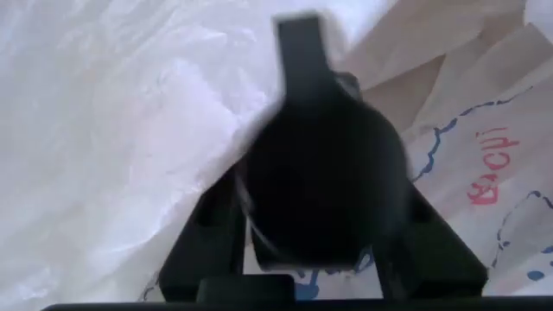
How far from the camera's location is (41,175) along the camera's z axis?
0.201m

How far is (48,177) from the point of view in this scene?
0.655 feet

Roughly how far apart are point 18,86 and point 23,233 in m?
0.114

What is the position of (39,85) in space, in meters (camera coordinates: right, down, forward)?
(-0.184, -0.054, 0.217)

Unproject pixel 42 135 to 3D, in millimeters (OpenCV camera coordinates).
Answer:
(-174, -14, 209)

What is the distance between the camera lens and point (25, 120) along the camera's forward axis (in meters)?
0.212

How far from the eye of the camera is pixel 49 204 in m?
0.194

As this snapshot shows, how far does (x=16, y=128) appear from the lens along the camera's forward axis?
0.695 ft

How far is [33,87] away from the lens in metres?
0.217

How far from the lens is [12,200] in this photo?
0.199 metres

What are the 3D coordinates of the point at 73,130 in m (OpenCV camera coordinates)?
(-0.146, -0.017, 0.202)

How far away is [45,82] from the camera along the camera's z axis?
0.217m

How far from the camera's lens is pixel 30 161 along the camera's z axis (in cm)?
20.5
